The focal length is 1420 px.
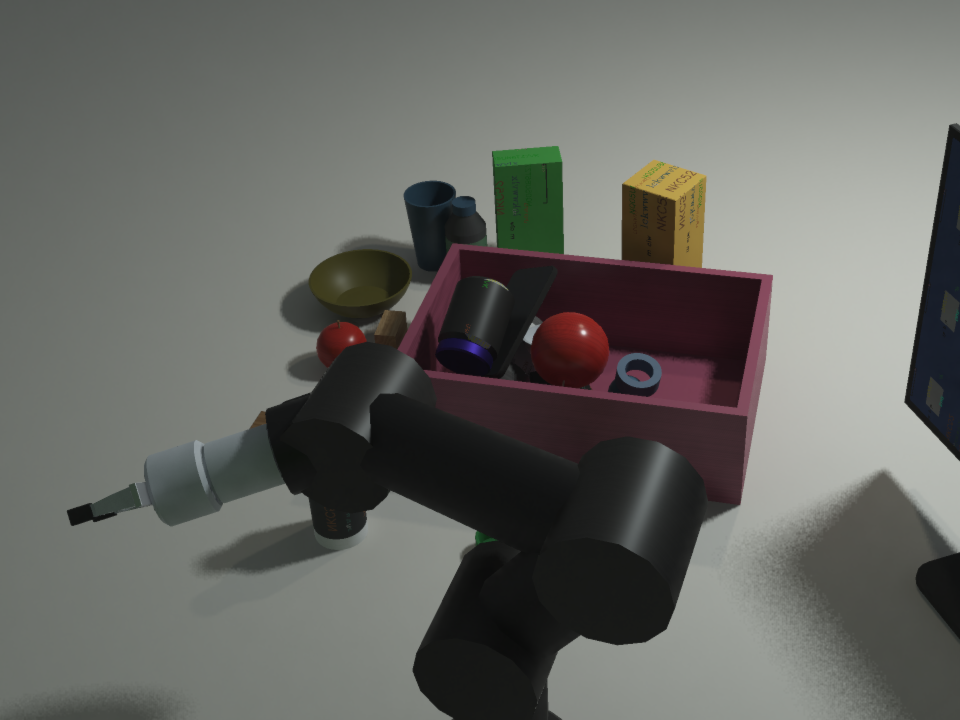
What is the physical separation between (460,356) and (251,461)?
39.8 cm

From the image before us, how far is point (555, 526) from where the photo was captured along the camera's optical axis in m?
0.975

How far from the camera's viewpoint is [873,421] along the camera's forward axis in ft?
5.189

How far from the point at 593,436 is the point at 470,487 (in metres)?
0.445

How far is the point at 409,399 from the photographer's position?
115.9cm

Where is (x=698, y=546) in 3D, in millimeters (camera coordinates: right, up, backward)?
(222, -189, -1438)

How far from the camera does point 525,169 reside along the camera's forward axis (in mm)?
1756

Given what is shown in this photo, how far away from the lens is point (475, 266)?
5.574 feet

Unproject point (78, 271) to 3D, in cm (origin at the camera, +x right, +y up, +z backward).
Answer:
(-54.4, 12.0, -191.9)

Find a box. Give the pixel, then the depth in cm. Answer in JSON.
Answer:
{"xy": [529, 199], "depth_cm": 178.2}

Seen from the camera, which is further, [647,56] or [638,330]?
[647,56]

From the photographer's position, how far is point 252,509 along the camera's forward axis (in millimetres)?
1518

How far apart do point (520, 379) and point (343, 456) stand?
461 millimetres

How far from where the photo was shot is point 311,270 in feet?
6.205

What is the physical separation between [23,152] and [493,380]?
1.083 metres

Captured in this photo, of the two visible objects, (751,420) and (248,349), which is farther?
(248,349)

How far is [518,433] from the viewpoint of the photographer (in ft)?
4.938

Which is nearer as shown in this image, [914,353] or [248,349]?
[914,353]
